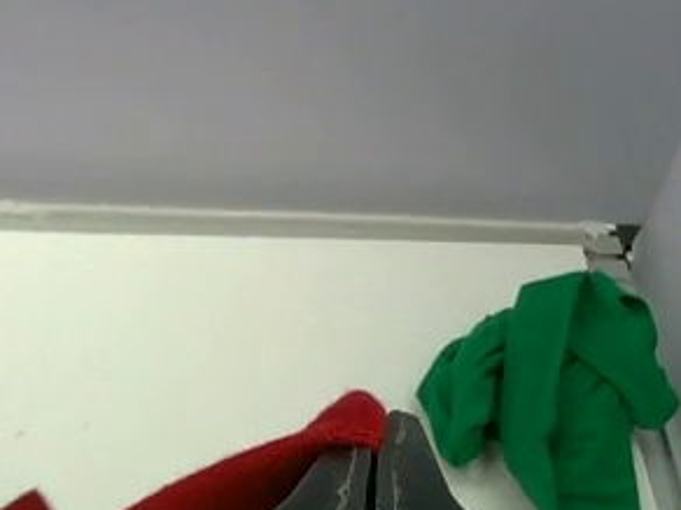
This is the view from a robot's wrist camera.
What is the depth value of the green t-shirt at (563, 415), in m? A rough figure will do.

0.61 meters

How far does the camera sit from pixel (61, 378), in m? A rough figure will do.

0.68 meters

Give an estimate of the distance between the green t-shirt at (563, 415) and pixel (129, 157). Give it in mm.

408 millimeters

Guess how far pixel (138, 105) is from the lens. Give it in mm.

737 millimeters

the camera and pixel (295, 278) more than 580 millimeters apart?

yes

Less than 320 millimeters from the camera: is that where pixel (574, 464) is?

no

